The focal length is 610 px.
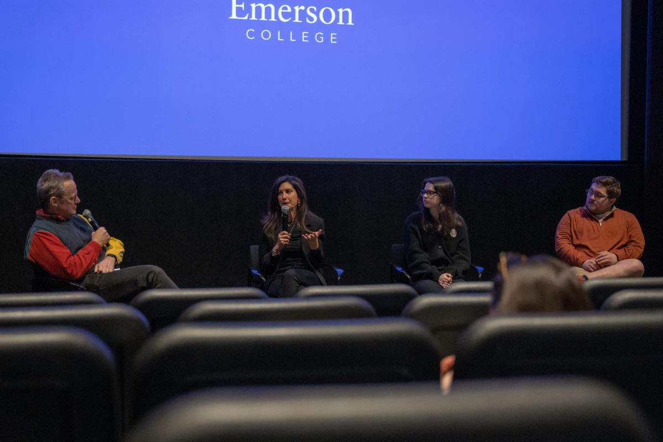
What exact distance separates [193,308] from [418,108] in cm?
440

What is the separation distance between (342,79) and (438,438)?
4.96 meters

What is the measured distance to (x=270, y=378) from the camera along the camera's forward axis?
0.89m

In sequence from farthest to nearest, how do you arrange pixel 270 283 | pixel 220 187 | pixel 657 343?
1. pixel 220 187
2. pixel 270 283
3. pixel 657 343

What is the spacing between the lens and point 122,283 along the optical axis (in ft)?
12.3

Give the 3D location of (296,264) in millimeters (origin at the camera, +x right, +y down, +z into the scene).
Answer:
(-249, 317, 4375)

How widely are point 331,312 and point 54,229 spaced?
2.87 metres

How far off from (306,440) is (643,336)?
639mm

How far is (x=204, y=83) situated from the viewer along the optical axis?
498 centimetres

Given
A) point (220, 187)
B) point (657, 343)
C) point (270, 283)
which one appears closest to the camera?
point (657, 343)

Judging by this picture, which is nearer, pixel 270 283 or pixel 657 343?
pixel 657 343

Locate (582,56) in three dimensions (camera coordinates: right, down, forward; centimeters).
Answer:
(233, -154, 564)

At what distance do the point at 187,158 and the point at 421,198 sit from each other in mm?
1965

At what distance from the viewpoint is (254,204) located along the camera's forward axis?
521 centimetres

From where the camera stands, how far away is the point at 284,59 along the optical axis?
5.12m

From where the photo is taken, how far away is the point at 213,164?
16.7 feet

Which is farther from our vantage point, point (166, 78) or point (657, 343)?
point (166, 78)

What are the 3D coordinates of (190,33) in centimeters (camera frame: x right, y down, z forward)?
(-115, -152, 492)

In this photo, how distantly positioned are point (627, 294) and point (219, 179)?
13.0 ft

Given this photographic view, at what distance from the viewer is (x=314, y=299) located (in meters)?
1.32

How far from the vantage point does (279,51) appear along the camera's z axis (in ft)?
16.8

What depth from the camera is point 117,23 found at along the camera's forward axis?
480 cm
